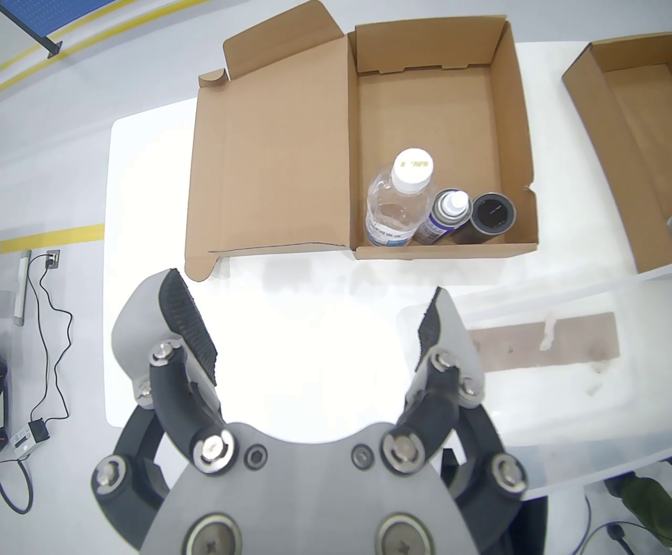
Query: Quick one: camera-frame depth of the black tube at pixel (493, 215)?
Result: 29.5 centimetres from the camera.
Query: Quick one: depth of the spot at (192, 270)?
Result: 38.3 centimetres from the camera.
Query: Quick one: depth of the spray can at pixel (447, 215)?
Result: 26.3 centimetres from the camera.
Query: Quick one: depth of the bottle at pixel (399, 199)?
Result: 21.8 centimetres from the camera.
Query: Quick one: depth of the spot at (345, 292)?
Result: 37.7 centimetres from the camera.
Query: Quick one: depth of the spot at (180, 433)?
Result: 6.4 centimetres from the camera.
